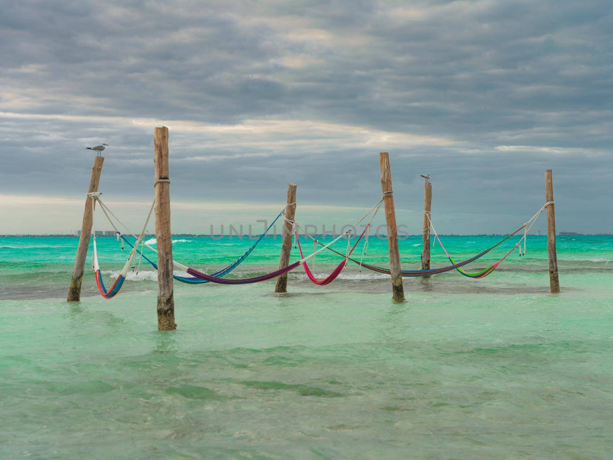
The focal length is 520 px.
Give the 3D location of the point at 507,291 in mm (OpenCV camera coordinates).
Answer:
(5411, 1655, 13947)

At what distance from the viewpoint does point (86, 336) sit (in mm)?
7723

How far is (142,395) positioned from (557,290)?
1132 cm

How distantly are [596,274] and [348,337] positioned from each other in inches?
646

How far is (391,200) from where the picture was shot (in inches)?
411

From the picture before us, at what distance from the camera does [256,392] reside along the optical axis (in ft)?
16.2

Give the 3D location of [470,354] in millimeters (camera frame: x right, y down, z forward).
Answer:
(2043, 1555, 6456)

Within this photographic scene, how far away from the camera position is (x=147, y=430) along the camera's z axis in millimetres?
4050

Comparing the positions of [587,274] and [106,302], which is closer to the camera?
[106,302]

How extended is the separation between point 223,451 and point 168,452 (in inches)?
14.9

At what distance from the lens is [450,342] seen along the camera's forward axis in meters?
7.17

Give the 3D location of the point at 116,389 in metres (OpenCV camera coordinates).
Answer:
(-1.85, 1.56, 5.06)

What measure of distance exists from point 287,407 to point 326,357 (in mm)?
1830

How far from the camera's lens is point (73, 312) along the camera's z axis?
10.2 m

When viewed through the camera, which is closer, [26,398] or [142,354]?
[26,398]

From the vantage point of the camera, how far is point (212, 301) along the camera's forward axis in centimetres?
1187

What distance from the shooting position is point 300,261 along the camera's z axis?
10852 mm

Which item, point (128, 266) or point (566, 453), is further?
point (128, 266)

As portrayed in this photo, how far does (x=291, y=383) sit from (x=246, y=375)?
22.3 inches

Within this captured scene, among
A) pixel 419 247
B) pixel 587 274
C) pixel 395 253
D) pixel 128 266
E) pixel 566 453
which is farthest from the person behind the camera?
pixel 419 247

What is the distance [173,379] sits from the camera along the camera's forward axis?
537cm

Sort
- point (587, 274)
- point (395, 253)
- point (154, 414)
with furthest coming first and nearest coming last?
point (587, 274) > point (395, 253) > point (154, 414)

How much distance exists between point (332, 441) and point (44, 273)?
2022 centimetres
